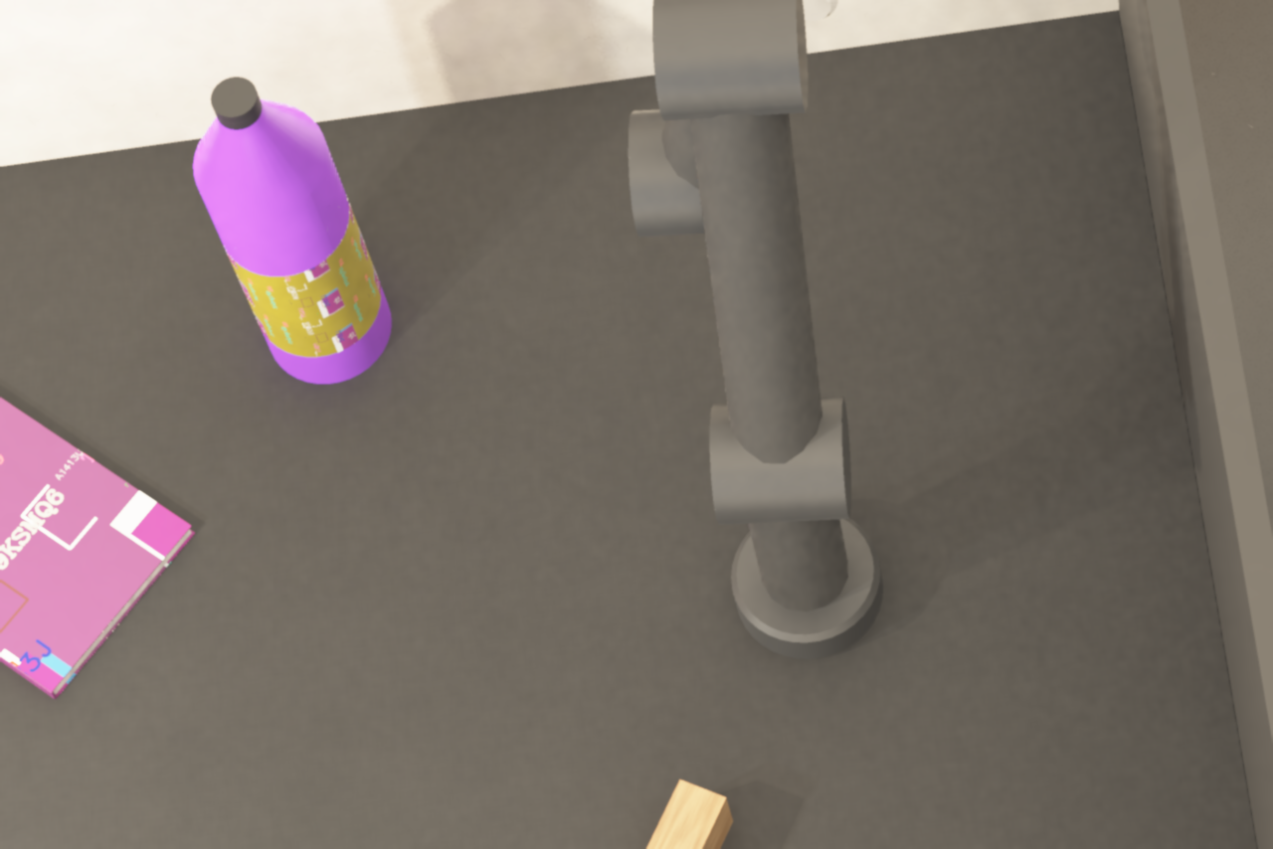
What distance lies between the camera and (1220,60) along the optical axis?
3.552m

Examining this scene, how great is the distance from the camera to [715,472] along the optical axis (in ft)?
8.020

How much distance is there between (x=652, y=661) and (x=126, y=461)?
405 mm

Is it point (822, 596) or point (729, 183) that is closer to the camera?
point (729, 183)

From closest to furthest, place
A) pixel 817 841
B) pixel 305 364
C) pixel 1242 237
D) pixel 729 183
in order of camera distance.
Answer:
1. pixel 729 183
2. pixel 817 841
3. pixel 305 364
4. pixel 1242 237

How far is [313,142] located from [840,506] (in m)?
0.425

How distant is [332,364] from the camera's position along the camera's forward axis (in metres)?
2.748

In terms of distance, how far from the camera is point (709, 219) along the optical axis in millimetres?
2331

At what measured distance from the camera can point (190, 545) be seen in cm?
272.9

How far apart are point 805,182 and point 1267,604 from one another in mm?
602

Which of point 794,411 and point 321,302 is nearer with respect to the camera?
point 794,411

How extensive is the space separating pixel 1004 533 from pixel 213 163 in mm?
578

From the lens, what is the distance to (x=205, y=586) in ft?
8.902

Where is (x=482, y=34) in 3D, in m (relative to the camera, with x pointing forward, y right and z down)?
(2.787, -0.107, -0.273)

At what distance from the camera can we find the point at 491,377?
275.8cm

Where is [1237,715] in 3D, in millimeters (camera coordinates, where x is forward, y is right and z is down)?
(2558, 386, 187)

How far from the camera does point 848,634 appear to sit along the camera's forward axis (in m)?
2.613
